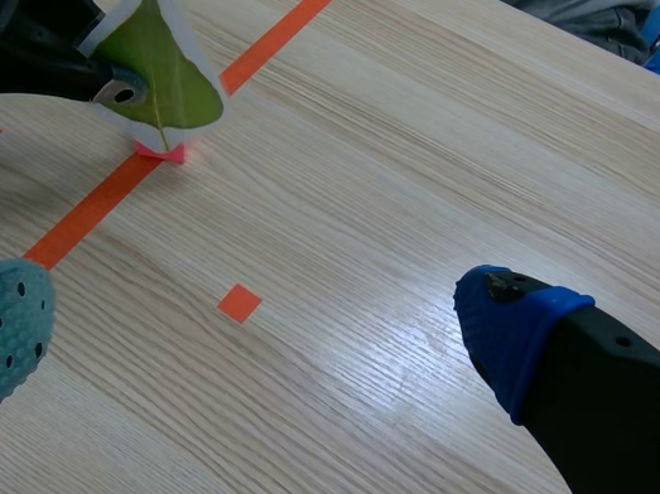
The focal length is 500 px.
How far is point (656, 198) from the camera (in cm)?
37.2
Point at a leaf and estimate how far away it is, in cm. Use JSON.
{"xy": [182, 101], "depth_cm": 29.9}
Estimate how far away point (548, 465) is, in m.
0.277
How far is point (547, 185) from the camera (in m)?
0.367
